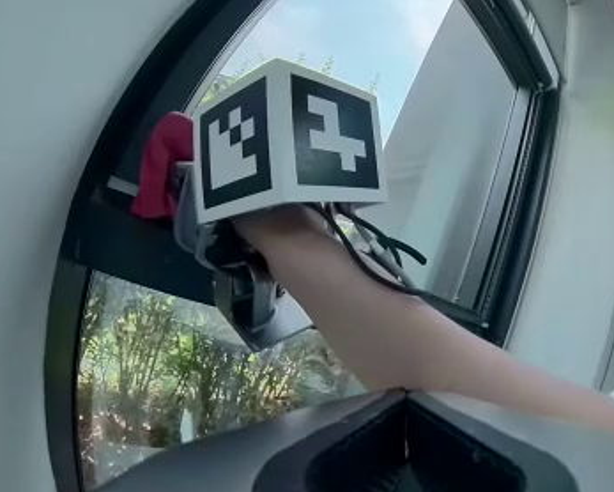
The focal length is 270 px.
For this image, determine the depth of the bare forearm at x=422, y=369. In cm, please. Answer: 10.9
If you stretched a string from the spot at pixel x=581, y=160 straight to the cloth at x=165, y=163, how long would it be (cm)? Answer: 84.2
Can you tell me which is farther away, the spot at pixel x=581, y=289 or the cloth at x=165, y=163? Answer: spot at pixel x=581, y=289
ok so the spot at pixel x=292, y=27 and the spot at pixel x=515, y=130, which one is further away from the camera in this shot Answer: spot at pixel x=515, y=130
